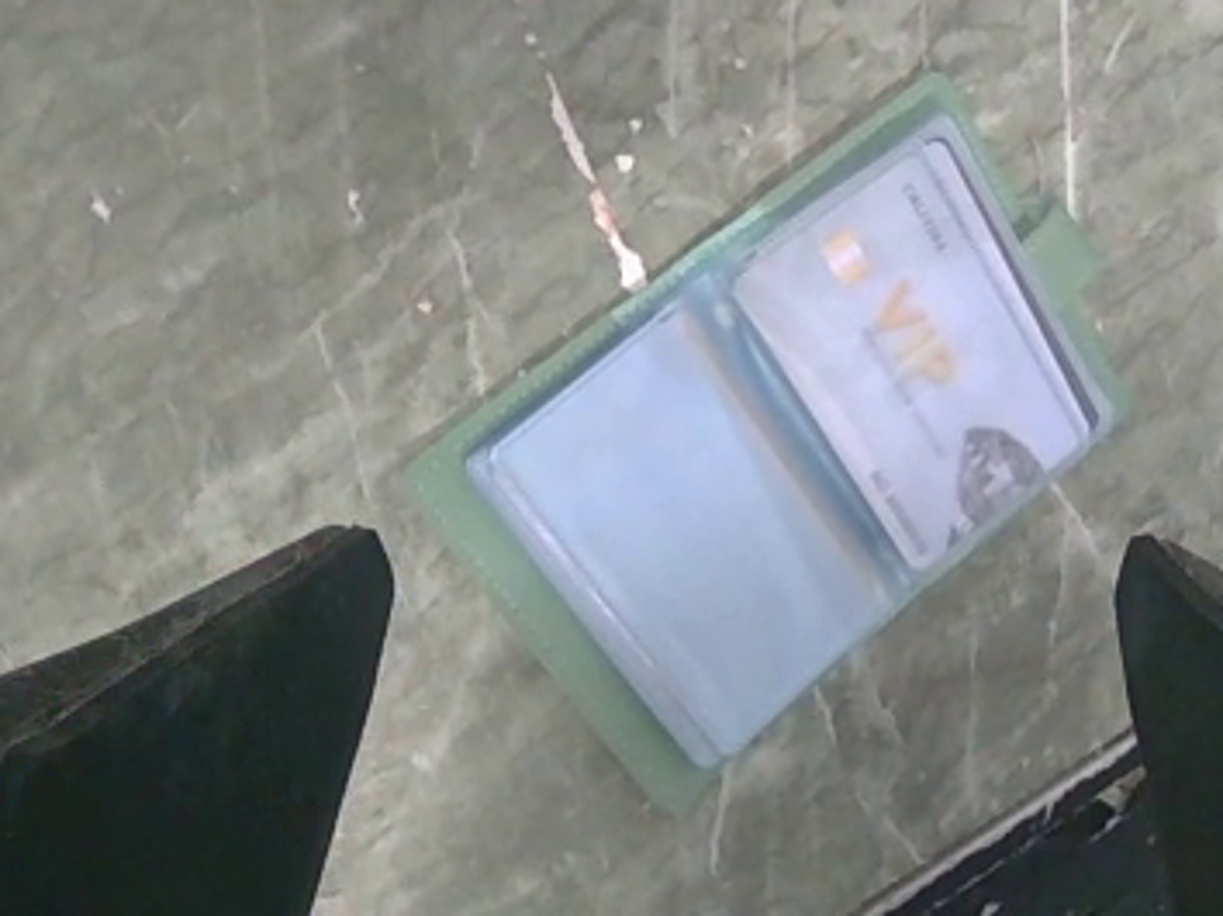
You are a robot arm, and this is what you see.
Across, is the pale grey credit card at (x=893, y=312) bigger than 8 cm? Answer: No.
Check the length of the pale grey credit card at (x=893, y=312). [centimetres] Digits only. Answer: 8.8
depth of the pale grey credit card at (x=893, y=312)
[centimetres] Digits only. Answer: 31.6
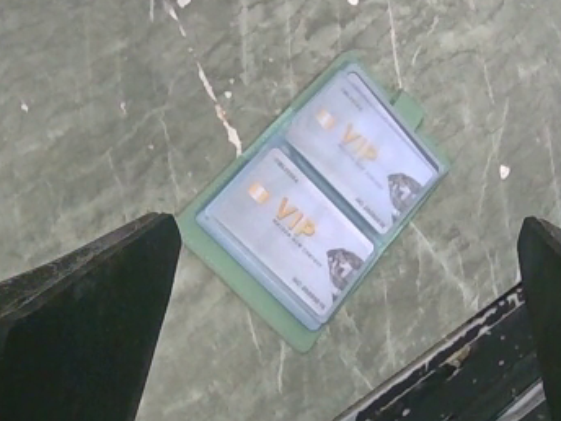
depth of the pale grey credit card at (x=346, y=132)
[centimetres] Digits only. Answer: 38.8
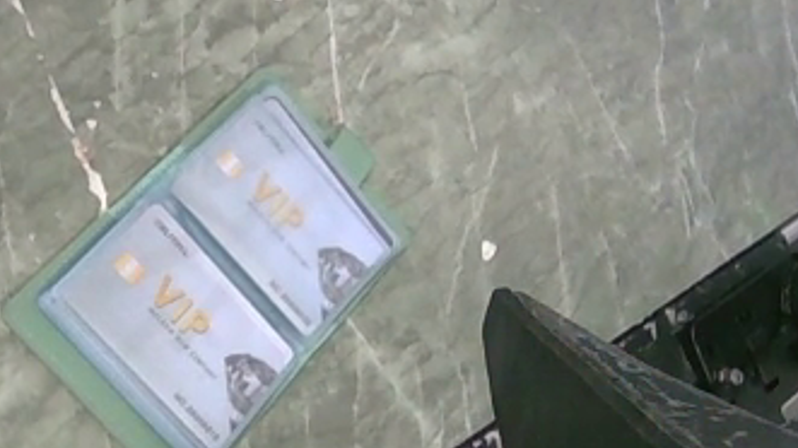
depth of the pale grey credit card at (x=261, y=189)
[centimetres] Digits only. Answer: 39.3
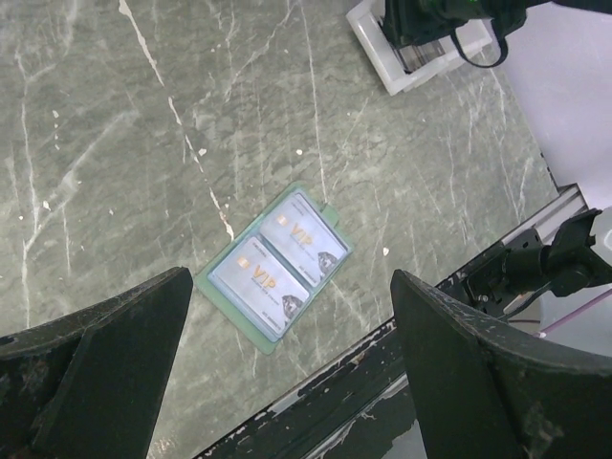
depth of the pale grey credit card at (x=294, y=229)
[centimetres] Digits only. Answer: 39.5
